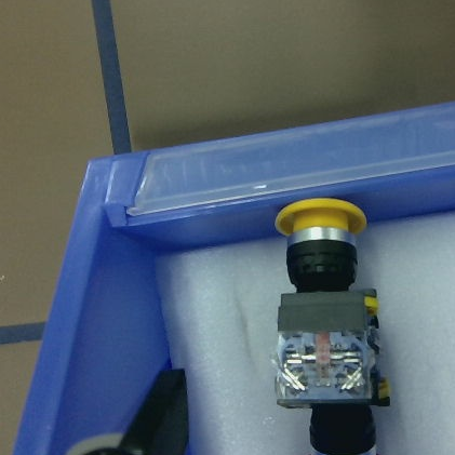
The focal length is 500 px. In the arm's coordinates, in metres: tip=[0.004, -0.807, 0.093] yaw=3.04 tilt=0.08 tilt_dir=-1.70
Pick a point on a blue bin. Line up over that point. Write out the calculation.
Blue bin: pixel (63, 361)
Going straight down, the gripper lands at: (330, 347)
Offset right in the picture ≈ -0.089 m
Offset up in the picture ≈ 0.005 m (measured in the arm's xy plane; from this camera angle, the point appears below the landing spot)
Picture right, in the arm's axes = (cos(yaw), sin(yaw)) = (cos(3.04), sin(3.04)) = (-0.995, 0.101)
Picture up, in the arm's axes = (-sin(yaw), cos(yaw)) = (-0.101, -0.995)
Move = offset right * picture right + offset up * picture up = -0.089 * (-0.995, 0.101) + 0.005 * (-0.101, -0.995) = (0.088, -0.014) m
Target = tip + move = (0.004, -0.807) + (0.088, -0.014) = (0.092, -0.821) m
Distance to move = sqrt(0.088^2 + (-0.014)^2) = 0.089 m
Lined up before the move (within 0.02 m)? 0.089 >= 0.02, so no
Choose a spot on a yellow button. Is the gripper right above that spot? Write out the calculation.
Yellow button: pixel (323, 299)
Going straight down, the gripper lands at: (330, 347)
Offset right in the picture ≈ -0.002 m
Offset up in the picture ≈ 0.017 m
Picture right, in the arm's axes = (cos(yaw), sin(yaw)) = (cos(3.04), sin(3.04)) = (-0.995, 0.101)
Picture up, in the arm's axes = (-sin(yaw), cos(yaw)) = (-0.101, -0.995)
Move = offset right * picture right + offset up * picture up = -0.002 * (-0.995, 0.101) + 0.017 * (-0.101, -0.995) = (0.000, -0.017) m
Target = tip + move = (0.004, -0.807) + (0.000, -0.017) = (0.004, -0.824) m
Distance to move = sqrt(0.000^2 + (-0.017)^2) = 0.017 m
Lined up (within 0.02 m)? 0.017 < 0.02, so yes
